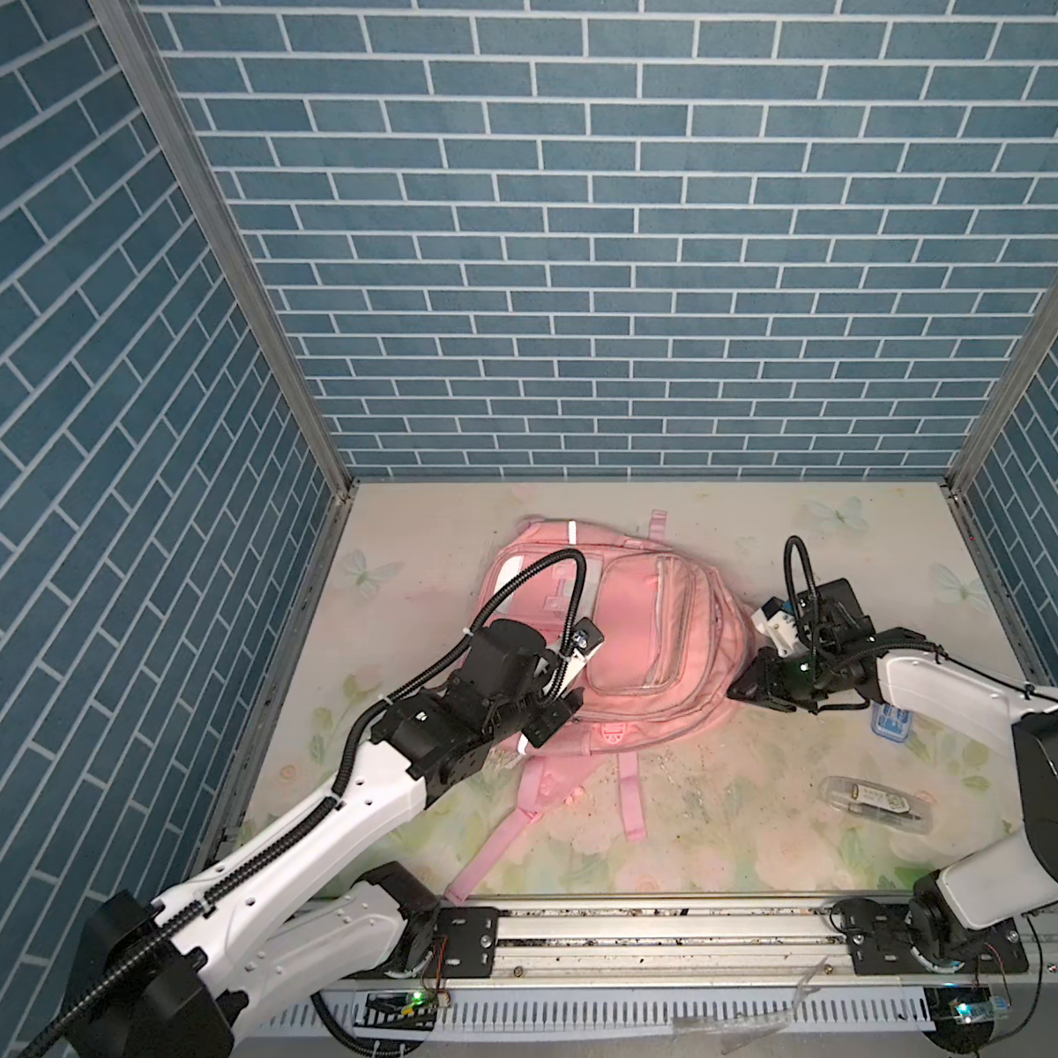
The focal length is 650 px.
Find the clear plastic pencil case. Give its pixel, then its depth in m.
(905, 810), 0.837 m
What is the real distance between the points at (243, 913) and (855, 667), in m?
0.563
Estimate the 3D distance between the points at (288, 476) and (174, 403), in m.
0.291
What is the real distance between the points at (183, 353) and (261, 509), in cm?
26.5
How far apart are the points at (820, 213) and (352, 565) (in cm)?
91.3
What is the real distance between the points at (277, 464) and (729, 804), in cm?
87.5
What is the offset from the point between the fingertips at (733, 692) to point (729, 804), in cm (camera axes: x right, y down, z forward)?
-1.2, 13.9, -3.6
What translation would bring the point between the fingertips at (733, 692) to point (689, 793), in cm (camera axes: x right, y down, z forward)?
-6.5, 12.7, -2.8
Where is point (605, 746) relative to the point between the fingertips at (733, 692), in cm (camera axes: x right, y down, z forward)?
-17.7, 6.6, -2.5
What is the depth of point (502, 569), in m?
1.034
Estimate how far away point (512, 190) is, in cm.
86.1
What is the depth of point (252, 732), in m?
0.968
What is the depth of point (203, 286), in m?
0.880
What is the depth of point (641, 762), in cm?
88.8
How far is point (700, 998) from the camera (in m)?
0.721
